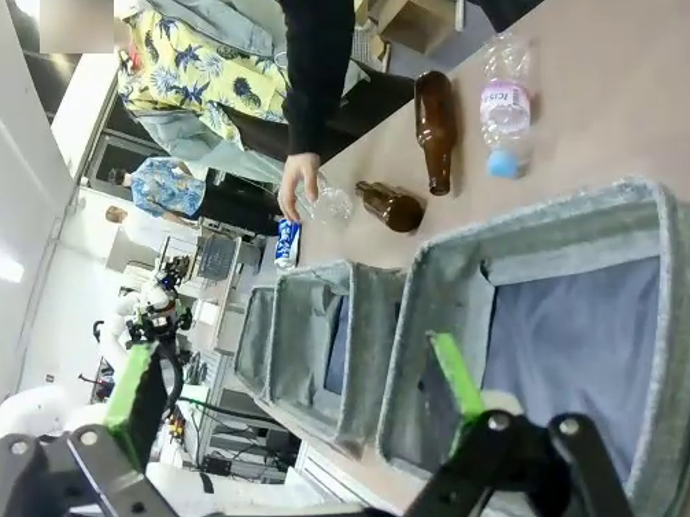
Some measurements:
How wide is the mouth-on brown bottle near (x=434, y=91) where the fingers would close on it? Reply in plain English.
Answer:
That'd be about 53 millimetres.
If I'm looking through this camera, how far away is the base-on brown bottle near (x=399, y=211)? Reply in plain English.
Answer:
Maybe 653 millimetres.
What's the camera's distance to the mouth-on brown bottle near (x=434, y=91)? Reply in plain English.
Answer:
643 millimetres, roughly.
